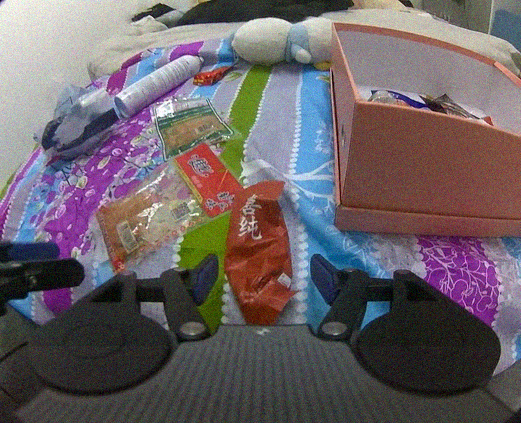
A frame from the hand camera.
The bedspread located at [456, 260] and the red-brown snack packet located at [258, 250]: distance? 0.167 metres
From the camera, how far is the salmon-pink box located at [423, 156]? 0.123 metres
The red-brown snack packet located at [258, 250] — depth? 0.139 metres
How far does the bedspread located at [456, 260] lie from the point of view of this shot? 0.151 metres
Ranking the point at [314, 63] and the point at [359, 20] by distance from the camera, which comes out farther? the point at [359, 20]
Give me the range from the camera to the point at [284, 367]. 0.044 metres
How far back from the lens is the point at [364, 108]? 0.114 metres
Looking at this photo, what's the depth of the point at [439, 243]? 0.167 metres
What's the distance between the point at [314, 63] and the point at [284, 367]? 0.490 metres
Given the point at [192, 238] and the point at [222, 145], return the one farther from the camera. the point at [222, 145]
